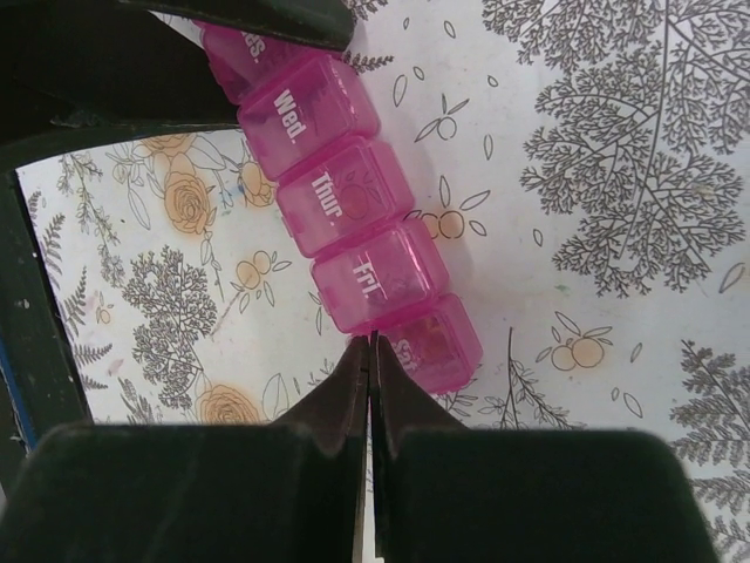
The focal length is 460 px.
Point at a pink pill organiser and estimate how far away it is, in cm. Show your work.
Position in the image: (345, 194)
Edges: (286, 222), (400, 167)
Size in pixels = sqrt((400 - 286)**2 + (222 - 167)**2) = 127 px
Physical size ~ 4.2 cm
Depth = focal length * physical size / size in pixels = 460 * 4.2 / 127 = 15.2 cm
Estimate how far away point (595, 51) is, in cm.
12.9
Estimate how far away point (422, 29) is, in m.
0.146
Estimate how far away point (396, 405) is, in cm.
8.9
